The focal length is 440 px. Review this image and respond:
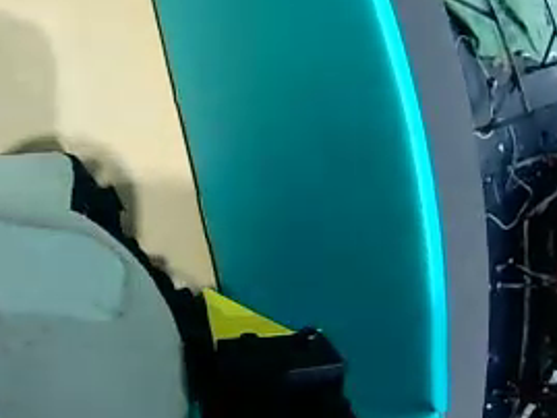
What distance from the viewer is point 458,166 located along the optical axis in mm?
351

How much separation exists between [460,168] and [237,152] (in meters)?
0.252

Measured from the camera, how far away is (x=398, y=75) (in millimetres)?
99

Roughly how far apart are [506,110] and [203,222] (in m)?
1.972

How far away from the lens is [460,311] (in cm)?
36.3

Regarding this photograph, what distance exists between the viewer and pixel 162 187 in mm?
204

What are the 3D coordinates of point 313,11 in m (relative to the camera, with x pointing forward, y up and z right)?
(0.112, 0.053, 0.012)

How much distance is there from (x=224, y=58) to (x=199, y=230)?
91 millimetres

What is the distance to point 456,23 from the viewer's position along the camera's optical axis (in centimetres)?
167.7

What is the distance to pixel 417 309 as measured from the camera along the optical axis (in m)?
0.111

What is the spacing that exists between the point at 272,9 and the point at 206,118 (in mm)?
70

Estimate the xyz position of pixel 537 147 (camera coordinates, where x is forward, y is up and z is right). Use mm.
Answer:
(2090, 252, 1439)

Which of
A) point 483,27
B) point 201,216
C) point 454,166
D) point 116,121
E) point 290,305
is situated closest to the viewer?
point 290,305

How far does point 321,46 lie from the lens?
0.114 metres

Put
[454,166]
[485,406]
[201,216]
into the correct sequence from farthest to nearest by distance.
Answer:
[485,406]
[454,166]
[201,216]

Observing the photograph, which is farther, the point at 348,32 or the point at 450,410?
the point at 450,410

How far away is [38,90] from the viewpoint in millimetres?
169

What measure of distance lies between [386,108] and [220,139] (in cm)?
9.1

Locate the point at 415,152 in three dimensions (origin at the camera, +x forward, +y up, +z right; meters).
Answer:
(0.102, 0.012, 0.033)

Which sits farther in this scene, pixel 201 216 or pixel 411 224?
pixel 201 216

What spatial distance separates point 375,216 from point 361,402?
68mm

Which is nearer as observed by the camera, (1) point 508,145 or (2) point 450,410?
(2) point 450,410

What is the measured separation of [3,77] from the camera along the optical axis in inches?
6.26
